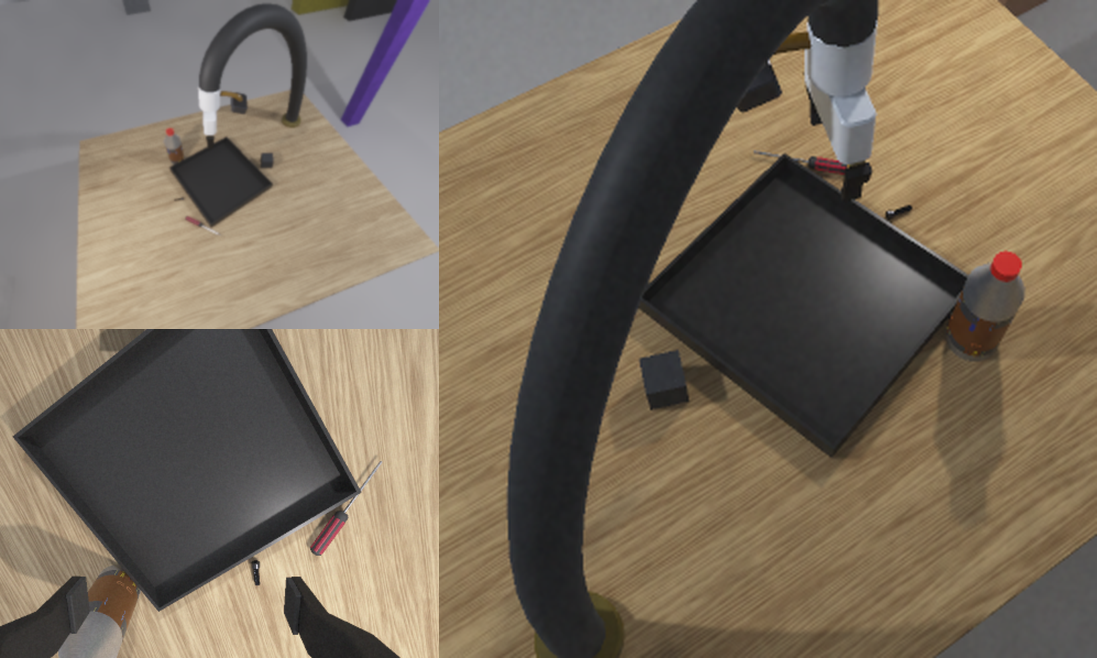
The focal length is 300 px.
**Roughly how far is the tray located at (191, 447) from pixel (287, 486) in the actual scene?
1) 0.39 metres
2) 0.19 metres
3) 0.27 metres
4) 0.13 metres**
4

**Work out how far the bottle located at (99, 628) is from the camera's viewpoint.
1) 0.60 metres
2) 0.30 metres**
2

**Determine whether the tray located at (191, 447) is located at a distance greater than 0.2 metres from the camera.
1) No
2) Yes**
2

**Estimate how far the screwdriver located at (334, 524) lies from the bolt located at (255, 570) in the physical scene.
1) 0.07 metres
2) 0.21 metres
3) 0.12 metres**
3

**distance pixel (144, 529) and the bottle located at (99, 628)
1) 0.04 metres
2) 0.07 metres
3) 0.14 metres
4) 0.02 metres**
3

**Please estimate how far pixel (339, 389) lies from pixel (126, 350).
1) 0.36 metres
2) 0.25 metres**
2

